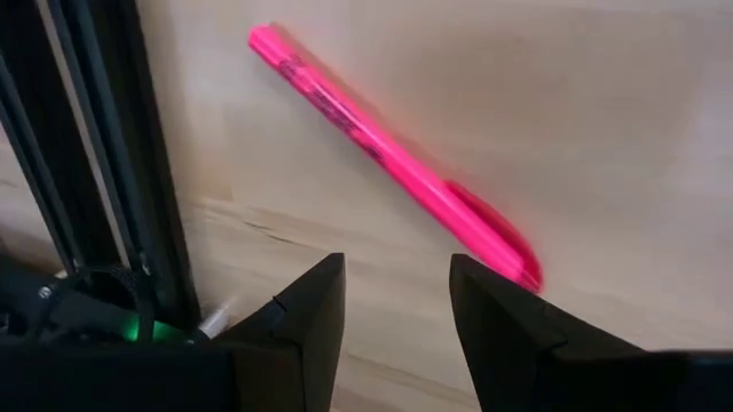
Is the black frame rail at [102, 149] leftwards compared to the claw?

Yes.

Would a 34 mm advance of the TCP along its approach vector fall short of the black frame rail at [102, 149]?

Yes.

Would the jaws have to travel up or down in the wrist-cam image to be aimed directly at the black frame rail at [102, 149]?

up

